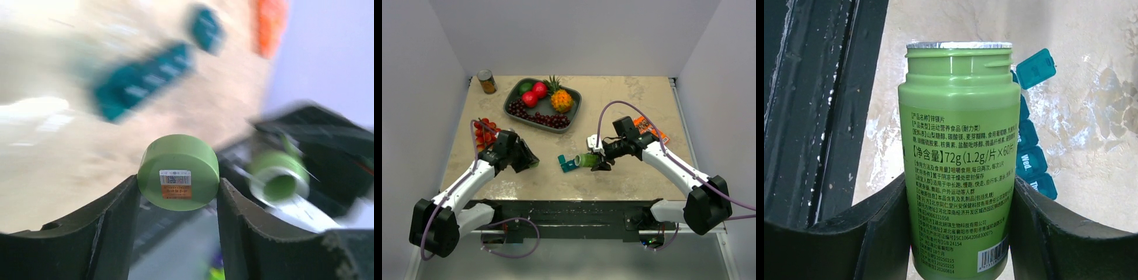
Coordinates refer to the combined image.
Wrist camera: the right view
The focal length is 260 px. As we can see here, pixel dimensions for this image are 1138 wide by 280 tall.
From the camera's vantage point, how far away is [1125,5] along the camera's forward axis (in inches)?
11.84

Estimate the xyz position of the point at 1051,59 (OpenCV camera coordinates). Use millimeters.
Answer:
(95, -76, 239)

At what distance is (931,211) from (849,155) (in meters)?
0.23

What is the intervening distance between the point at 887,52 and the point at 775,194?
192 millimetres

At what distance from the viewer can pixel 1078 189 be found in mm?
273

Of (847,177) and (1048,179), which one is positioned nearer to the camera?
(1048,179)

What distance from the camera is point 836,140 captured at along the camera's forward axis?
30.0cm

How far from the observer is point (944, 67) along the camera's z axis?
0.08 m

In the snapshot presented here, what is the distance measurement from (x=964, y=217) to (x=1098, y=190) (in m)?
0.24

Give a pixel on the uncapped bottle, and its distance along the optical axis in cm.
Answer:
[958,122], 8.7 cm

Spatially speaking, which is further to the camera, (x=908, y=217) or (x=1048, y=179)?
(x=1048, y=179)

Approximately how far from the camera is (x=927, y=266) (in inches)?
4.30

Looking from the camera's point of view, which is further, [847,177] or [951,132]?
[847,177]

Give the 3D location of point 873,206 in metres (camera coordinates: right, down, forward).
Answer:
(-0.028, 0.024, 0.092)

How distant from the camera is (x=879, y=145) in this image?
0.28 metres

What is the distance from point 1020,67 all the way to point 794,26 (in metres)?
0.25

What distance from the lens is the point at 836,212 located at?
0.29m

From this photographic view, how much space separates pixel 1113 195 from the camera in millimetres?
271
